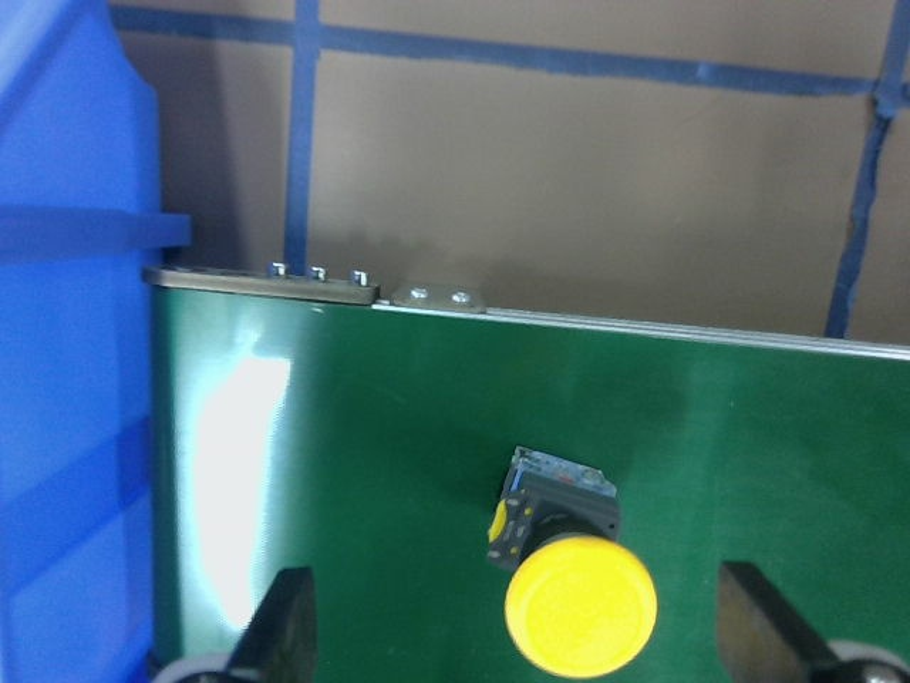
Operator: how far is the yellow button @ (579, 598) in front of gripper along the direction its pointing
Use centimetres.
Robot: 1.2 cm
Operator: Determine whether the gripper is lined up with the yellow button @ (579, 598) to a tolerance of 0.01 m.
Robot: no
